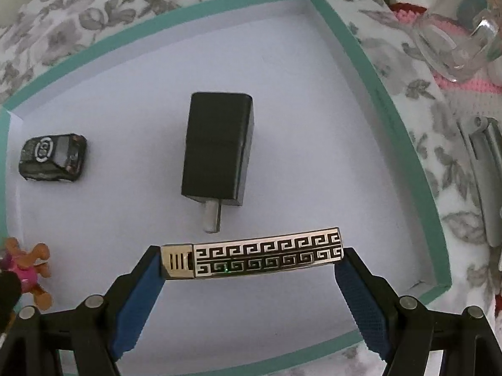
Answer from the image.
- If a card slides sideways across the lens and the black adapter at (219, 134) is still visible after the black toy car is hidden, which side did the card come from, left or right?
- left
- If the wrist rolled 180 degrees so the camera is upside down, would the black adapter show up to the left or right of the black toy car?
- left
